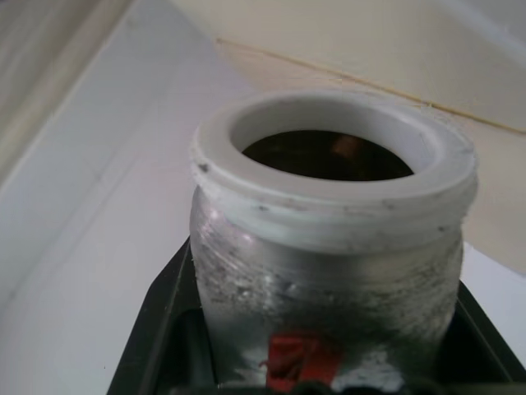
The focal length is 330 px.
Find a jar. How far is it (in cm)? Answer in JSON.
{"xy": [256, 234], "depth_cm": 5.8}
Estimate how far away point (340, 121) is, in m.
0.065
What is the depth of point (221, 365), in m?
0.061
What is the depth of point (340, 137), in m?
0.069
